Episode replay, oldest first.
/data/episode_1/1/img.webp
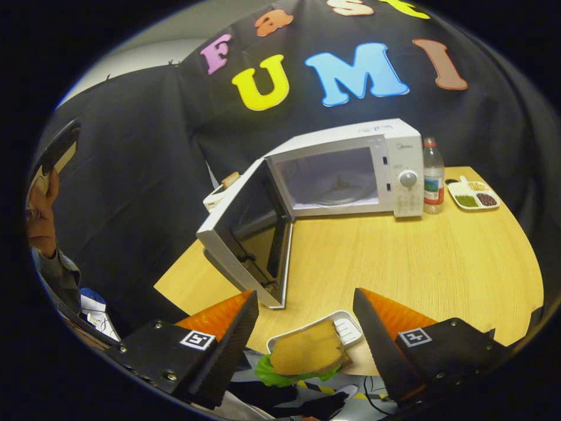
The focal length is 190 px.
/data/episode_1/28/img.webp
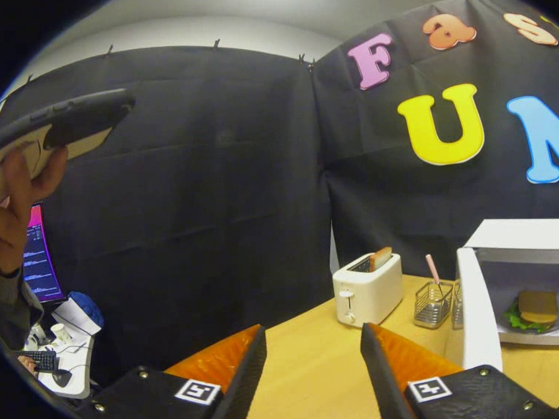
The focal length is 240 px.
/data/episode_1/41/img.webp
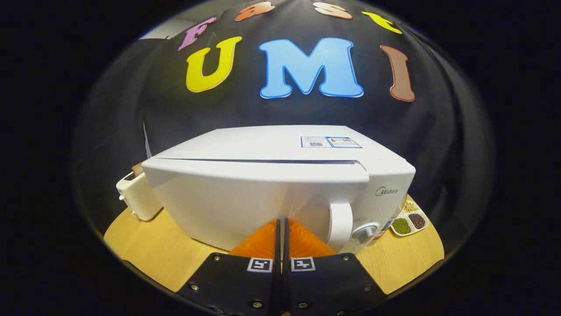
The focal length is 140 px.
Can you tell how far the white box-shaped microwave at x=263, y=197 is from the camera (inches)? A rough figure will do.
5 inches

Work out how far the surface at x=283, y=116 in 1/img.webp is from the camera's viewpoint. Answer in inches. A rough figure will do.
30 inches

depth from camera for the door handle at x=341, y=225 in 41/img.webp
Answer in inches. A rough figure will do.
4 inches

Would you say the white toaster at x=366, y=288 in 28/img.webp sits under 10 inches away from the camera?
no

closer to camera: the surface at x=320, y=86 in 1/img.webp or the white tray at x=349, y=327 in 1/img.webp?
the white tray at x=349, y=327 in 1/img.webp

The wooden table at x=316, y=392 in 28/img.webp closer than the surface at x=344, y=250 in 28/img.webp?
yes

